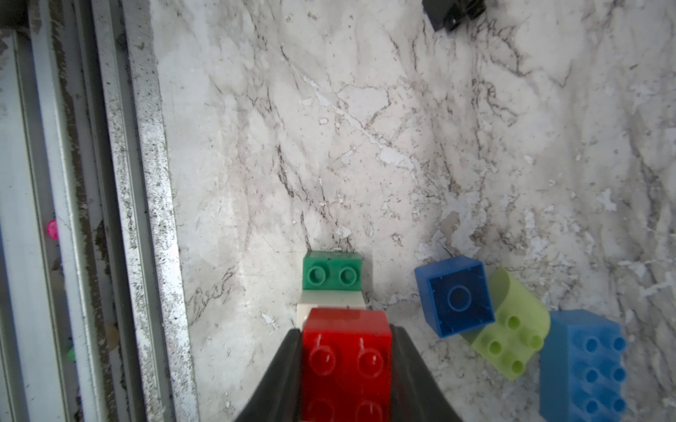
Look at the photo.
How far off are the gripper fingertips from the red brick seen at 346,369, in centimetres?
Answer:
It's 1.8 centimetres.
